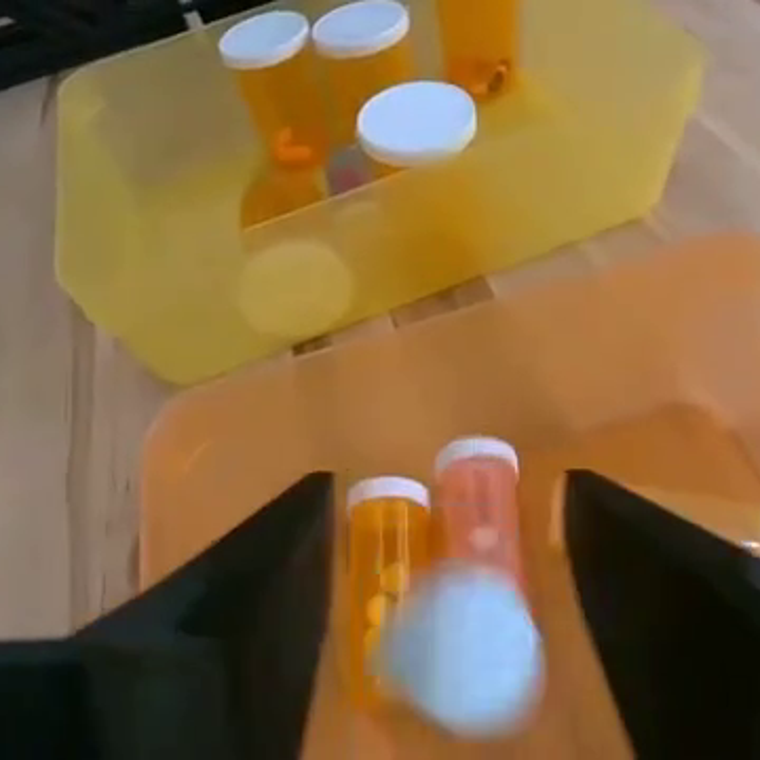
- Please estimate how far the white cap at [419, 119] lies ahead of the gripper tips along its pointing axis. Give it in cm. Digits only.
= 17.0
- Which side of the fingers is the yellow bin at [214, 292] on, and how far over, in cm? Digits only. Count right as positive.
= -7.5
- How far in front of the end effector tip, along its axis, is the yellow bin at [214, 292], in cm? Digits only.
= 14.5
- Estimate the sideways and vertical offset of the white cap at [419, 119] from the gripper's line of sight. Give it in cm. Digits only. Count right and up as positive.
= [-0.2, 5.7]
